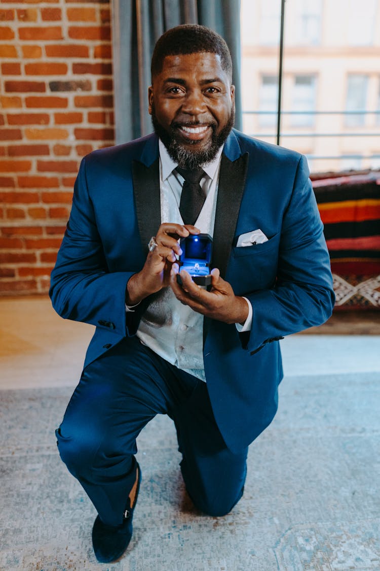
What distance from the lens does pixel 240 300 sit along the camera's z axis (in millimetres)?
1074

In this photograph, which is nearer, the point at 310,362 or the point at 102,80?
the point at 310,362

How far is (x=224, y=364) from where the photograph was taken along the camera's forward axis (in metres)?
1.18

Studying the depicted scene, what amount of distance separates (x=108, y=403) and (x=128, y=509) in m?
0.30

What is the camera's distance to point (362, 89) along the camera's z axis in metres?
23.8

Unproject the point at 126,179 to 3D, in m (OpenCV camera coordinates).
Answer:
(-0.16, -0.26, 1.18)

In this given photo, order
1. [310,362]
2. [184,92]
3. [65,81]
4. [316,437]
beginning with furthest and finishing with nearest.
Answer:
[65,81] > [310,362] > [316,437] > [184,92]

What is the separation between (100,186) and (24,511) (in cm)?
89

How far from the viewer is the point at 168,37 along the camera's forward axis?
109 cm

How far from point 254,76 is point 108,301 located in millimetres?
24552

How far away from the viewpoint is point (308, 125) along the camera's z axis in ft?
80.3

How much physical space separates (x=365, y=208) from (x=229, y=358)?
4.93ft

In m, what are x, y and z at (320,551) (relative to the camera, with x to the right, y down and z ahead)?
(0.32, 0.65, 1.17)

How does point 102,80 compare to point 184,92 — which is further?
point 102,80

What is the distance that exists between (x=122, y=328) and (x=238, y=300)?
11.4 inches

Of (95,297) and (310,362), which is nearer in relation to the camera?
(95,297)

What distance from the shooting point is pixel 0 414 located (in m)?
1.72

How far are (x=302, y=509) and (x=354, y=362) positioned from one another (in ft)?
3.04

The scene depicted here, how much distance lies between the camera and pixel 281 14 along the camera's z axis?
251cm

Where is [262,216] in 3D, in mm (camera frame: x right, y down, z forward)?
(174, -165, 1150)

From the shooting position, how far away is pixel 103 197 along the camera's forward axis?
1.19 meters

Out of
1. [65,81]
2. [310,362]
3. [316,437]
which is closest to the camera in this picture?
[316,437]

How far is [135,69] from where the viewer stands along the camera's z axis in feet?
8.14
